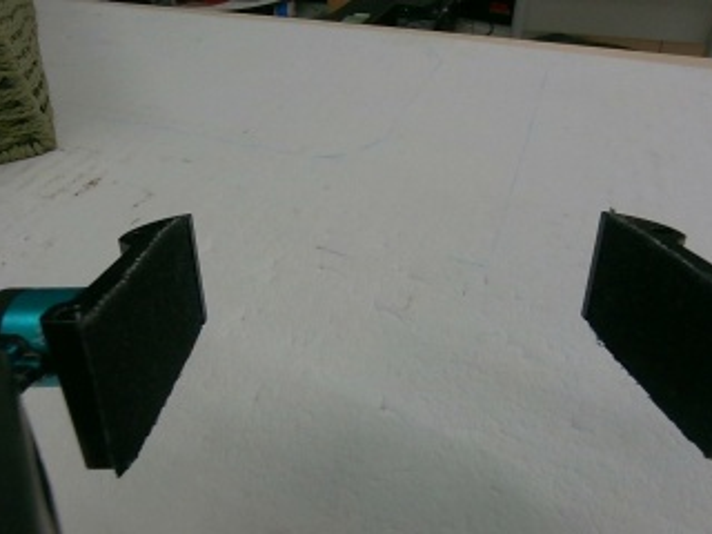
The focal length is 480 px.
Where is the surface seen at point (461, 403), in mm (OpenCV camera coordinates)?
(31, 40, 140)

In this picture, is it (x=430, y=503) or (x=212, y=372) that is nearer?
(x=430, y=503)

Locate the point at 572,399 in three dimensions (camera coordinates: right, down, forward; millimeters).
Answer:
(63, 39, 140)

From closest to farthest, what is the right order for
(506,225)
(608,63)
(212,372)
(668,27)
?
(212,372) < (506,225) < (608,63) < (668,27)

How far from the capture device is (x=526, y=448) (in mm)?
130

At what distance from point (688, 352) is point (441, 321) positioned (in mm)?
91

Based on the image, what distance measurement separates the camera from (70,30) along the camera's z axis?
42.4cm

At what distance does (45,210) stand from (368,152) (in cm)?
15.4

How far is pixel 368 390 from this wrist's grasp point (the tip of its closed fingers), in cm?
4.3

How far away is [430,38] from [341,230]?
24.5 centimetres

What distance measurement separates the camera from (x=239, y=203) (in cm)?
21.7

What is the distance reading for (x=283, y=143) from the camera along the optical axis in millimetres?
258

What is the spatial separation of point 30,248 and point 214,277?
0.08 m

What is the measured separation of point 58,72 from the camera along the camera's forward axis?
34.7 centimetres

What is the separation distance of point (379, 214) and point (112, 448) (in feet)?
0.51

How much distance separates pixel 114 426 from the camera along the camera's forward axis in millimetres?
70

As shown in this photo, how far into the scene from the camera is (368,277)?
0.592 ft

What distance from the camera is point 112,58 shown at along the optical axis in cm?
36.4

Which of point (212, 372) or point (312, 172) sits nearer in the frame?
point (212, 372)

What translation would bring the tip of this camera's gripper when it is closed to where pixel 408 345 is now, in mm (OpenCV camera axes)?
(8, 17, 44)

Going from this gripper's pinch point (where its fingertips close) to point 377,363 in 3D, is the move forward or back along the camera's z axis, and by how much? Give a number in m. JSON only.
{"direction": "forward", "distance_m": 0.039}

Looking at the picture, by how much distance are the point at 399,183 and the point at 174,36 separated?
0.939ft

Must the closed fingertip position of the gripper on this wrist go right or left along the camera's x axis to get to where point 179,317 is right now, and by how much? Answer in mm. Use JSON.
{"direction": "left", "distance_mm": 42}

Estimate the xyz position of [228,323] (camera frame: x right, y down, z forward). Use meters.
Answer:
(-0.044, 0.019, 0.165)

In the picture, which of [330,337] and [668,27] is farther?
[668,27]

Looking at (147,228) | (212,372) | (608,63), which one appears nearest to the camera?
(147,228)

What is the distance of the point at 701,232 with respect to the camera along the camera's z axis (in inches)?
7.70
